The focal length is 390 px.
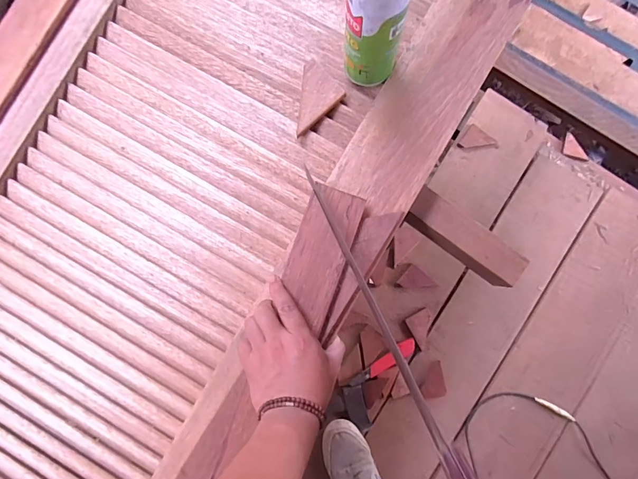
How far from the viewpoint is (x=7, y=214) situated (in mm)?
520

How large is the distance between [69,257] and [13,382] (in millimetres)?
178

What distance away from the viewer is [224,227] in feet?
1.675

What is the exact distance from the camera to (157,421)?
0.498 meters

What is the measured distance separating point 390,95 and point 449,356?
0.695m

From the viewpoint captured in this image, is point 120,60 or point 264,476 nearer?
point 264,476

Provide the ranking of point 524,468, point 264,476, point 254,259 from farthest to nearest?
1. point 524,468
2. point 254,259
3. point 264,476

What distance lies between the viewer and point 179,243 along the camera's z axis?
51.0cm

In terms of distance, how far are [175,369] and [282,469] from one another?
0.240 meters

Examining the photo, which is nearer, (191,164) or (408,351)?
(191,164)

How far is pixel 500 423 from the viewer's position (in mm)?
929

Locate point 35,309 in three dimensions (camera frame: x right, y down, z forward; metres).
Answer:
(-0.379, 0.093, 0.515)

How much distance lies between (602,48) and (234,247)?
1.292m

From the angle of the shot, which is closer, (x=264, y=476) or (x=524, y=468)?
(x=264, y=476)

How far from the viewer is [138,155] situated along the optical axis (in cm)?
51.8

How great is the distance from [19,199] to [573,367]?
3.798 ft

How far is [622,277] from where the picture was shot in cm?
93.7

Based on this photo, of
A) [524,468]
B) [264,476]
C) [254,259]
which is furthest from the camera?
[524,468]

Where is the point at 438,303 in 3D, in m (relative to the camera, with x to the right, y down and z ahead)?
(0.297, 0.158, 0.956)

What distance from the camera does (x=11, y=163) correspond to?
51.6 centimetres

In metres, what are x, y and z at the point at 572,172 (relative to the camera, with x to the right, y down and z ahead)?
(0.626, -0.165, 0.952)

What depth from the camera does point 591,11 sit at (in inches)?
48.94

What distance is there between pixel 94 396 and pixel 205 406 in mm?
154
